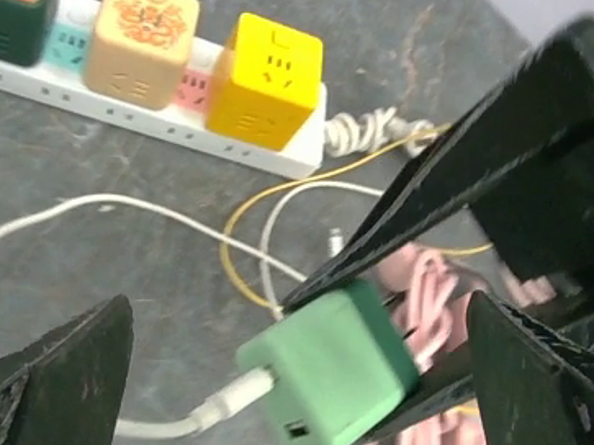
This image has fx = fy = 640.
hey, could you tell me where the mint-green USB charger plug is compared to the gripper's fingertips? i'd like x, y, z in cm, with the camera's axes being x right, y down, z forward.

[1.2, 2.4, 4.0]

